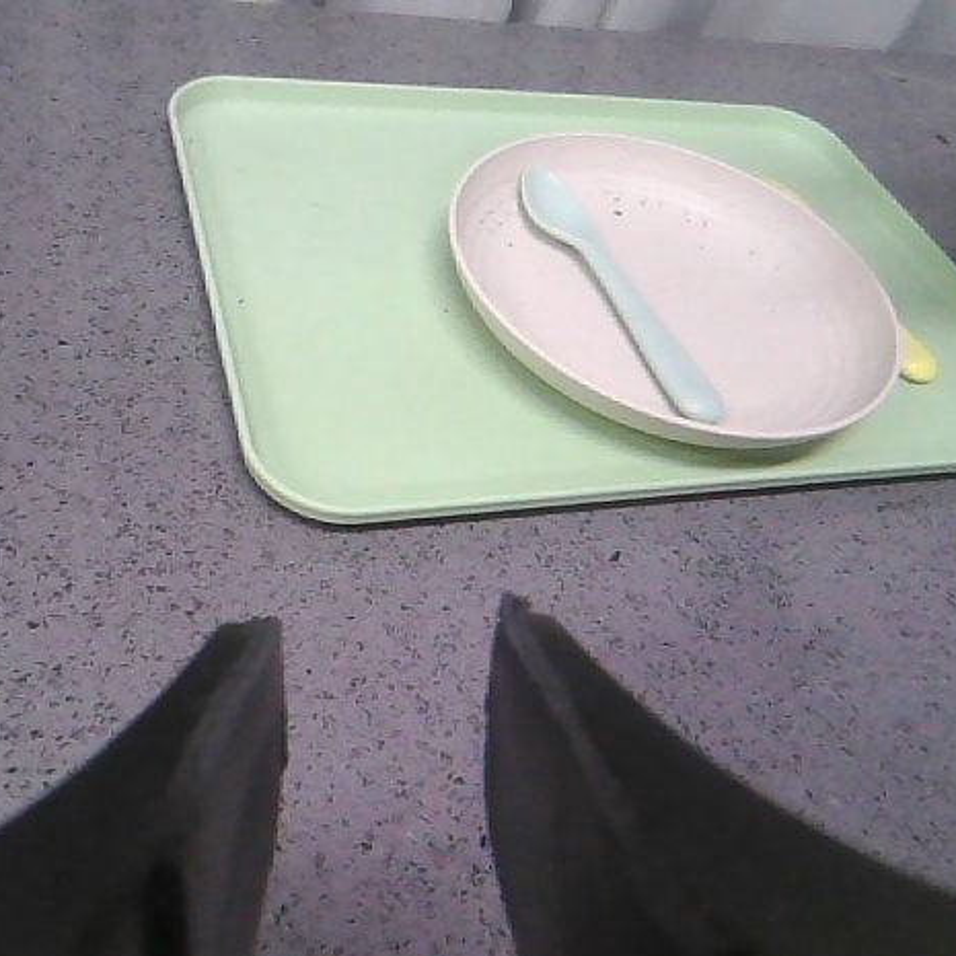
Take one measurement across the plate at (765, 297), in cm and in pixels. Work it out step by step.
Real size ≈ 19.4 cm
Edges: (453, 199), (890, 386)
Apparent size = √((890 - 453)² + (386 - 199)²) = 475 px
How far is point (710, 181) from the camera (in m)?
0.498
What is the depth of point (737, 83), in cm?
63.4
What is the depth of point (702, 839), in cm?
7.2
